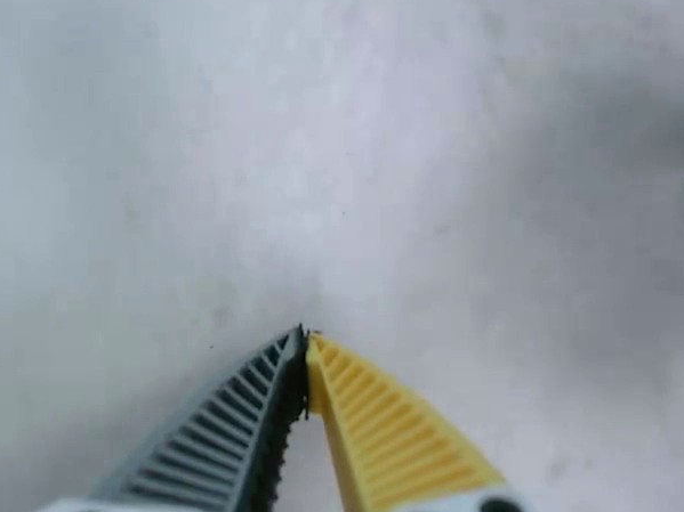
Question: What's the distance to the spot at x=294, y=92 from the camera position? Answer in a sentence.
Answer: Measured from the camera, the spot at x=294, y=92 is 15.5 centimetres away.

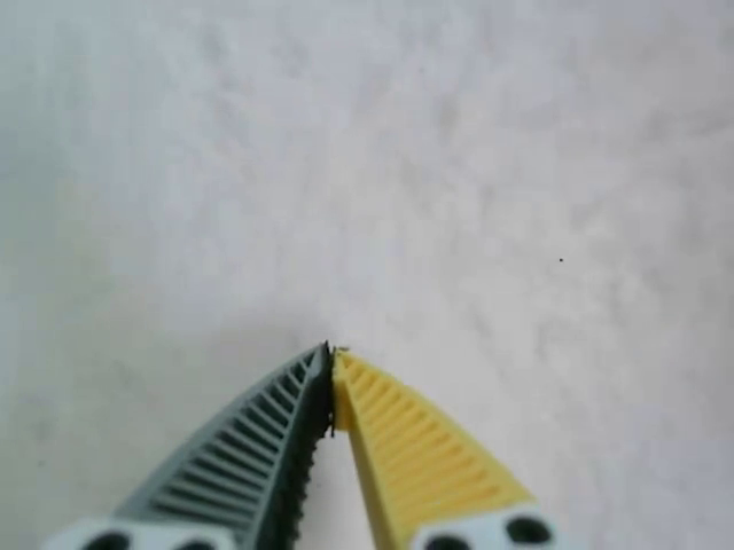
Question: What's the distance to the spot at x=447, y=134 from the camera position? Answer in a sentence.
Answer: Measured from the camera, the spot at x=447, y=134 is 15.1 centimetres away.

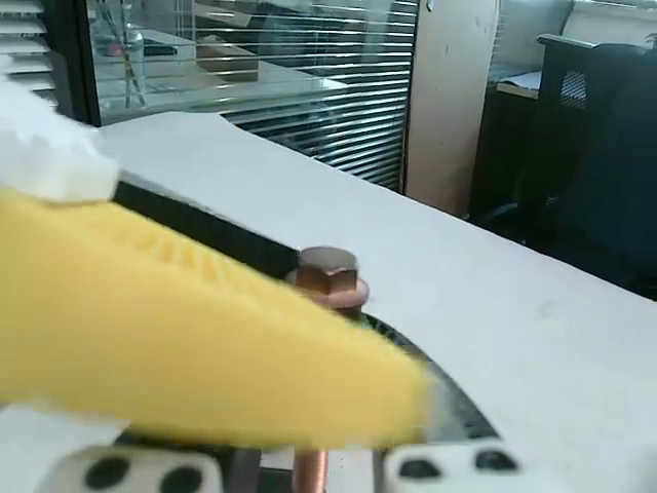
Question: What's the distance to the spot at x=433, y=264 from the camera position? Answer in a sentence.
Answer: Measured from the camera, the spot at x=433, y=264 is 46.7 centimetres away.

